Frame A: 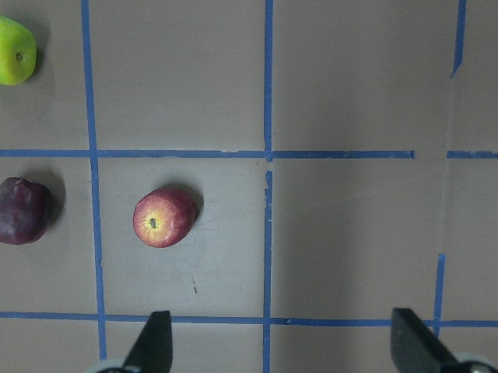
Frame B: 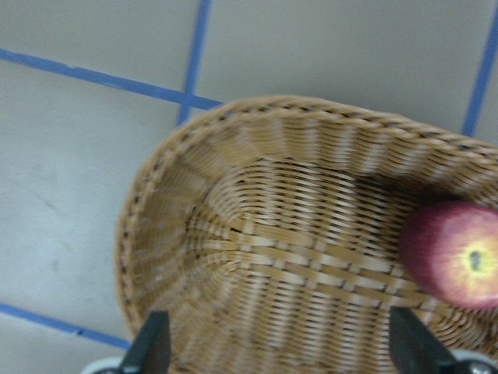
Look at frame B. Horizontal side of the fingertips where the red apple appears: right
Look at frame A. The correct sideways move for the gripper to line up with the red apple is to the left.
